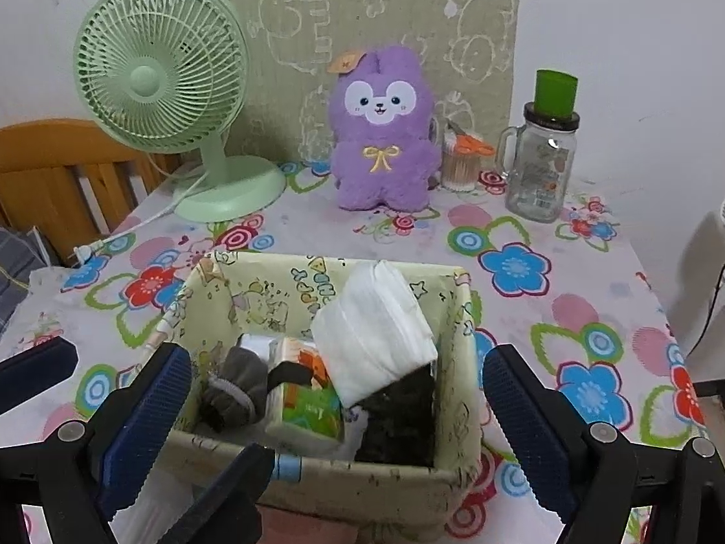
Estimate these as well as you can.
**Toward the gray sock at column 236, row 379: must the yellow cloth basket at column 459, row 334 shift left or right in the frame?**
left

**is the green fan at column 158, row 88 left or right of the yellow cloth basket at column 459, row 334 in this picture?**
left

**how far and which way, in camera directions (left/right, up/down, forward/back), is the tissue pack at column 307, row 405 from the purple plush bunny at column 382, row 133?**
7.5cm to the left, 23.6cm down and 23.1cm back

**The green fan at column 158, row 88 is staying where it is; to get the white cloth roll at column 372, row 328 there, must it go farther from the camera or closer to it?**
farther

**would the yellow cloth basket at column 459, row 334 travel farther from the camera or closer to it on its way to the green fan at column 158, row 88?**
farther

